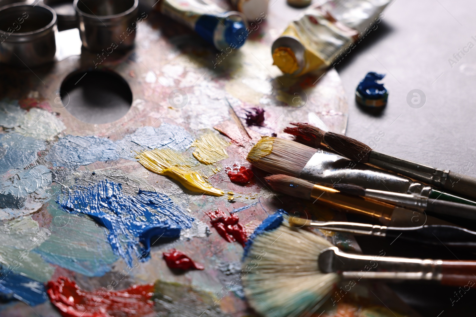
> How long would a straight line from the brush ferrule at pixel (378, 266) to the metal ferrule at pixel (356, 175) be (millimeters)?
around 42 millimeters
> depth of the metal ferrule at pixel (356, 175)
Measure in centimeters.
around 25.3 centimeters
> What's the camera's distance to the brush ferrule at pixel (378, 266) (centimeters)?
around 22.5 centimeters
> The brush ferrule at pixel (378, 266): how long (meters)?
around 0.042 meters
